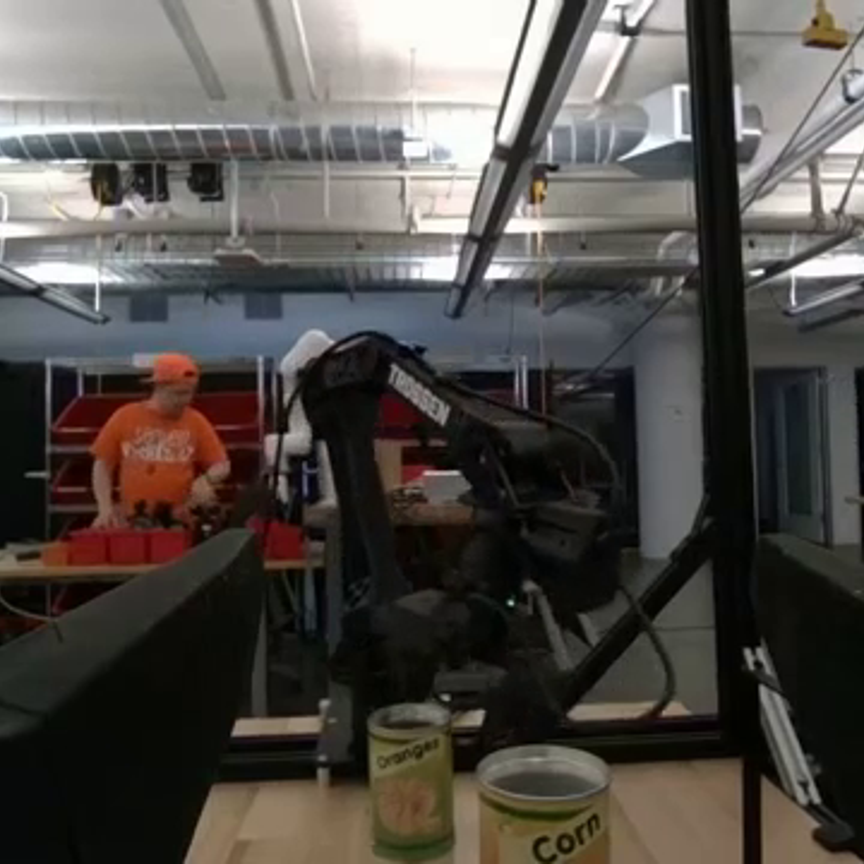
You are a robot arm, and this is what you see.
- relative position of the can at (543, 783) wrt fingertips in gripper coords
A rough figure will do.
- The move is 3 centimeters right, 24 centimeters down and 21 centimeters forward.
